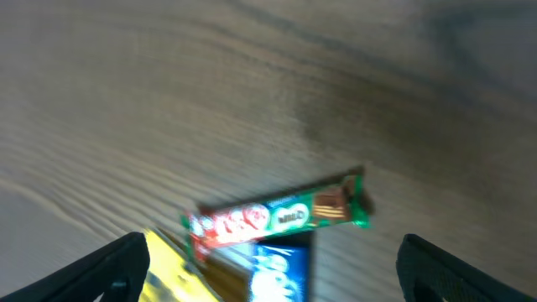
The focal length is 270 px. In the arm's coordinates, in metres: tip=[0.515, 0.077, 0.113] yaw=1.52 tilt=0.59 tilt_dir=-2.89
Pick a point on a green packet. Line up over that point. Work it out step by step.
Green packet: pixel (321, 206)
Spot straight below the gripper: (296, 213)
Gap right in the picture: about 0.018 m
Gap up in the picture: about 0.006 m
Picture right, in the arm's axes = (cos(yaw), sin(yaw)) = (cos(1.52), sin(1.52)) = (0.051, 0.999)
Picture up, in the arm's axes = (-sin(yaw), cos(yaw)) = (-0.999, 0.051)
Move = gap right * picture right + gap up * picture up = 0.018 * (0.051, 0.999) + 0.006 * (-0.999, 0.051) = (-0.005, 0.018) m
New position = tip + move = (0.515, 0.077) + (-0.005, 0.018) = (0.510, 0.095) m
Length of the move = sqrt((-0.005)^2 + 0.018^2) = 0.019 m
Lined up before the move (within 0.02 m)? 0.019 < 0.02, so yes
